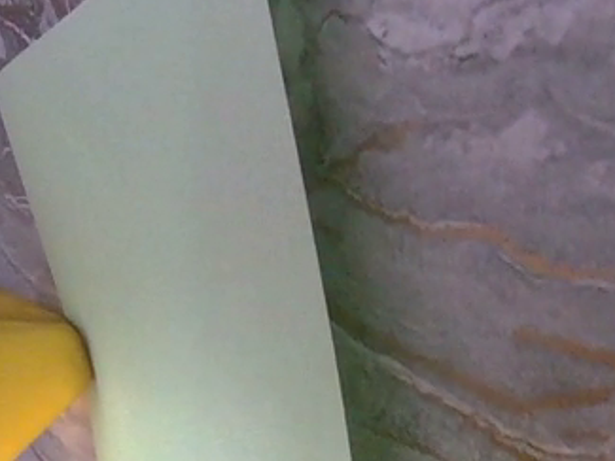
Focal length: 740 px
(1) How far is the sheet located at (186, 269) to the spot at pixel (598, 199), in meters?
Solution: 0.067 m
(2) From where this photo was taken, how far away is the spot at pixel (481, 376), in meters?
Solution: 0.084 m
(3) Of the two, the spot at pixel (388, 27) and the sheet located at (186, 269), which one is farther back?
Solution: the sheet located at (186, 269)
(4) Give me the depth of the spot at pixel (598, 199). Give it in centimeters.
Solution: 7.1 cm
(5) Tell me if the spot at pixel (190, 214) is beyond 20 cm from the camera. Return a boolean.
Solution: false
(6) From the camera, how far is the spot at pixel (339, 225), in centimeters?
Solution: 9.6 cm
